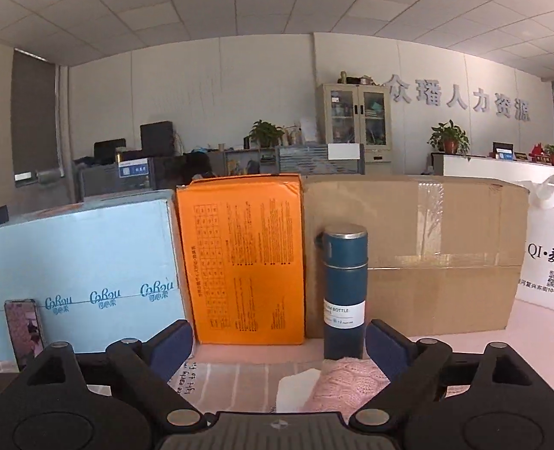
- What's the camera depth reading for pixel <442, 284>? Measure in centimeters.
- Around 49.6 cm
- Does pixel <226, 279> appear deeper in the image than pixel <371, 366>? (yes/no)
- Yes
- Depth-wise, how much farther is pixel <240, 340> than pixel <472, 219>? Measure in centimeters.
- Around 8.3 cm
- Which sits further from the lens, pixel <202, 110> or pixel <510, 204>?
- Pixel <202, 110>
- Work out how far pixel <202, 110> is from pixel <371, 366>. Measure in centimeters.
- Around 403.2 cm
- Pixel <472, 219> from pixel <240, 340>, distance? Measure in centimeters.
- Around 46.0 cm
